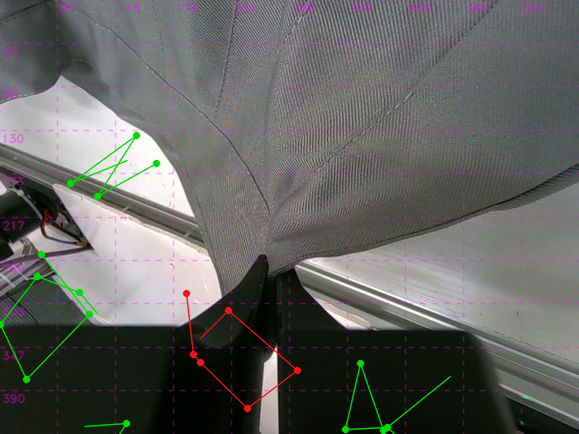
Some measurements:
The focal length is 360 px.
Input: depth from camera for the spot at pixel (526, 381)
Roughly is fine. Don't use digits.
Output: Eight inches
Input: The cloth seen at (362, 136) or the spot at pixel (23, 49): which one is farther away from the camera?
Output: The spot at pixel (23, 49)
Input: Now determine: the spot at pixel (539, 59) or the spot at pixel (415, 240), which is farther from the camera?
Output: The spot at pixel (415, 240)
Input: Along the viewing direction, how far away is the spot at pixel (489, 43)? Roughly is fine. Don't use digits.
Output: Four inches
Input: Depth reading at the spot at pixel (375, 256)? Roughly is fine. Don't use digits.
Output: Eight inches
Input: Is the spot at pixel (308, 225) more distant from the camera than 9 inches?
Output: No
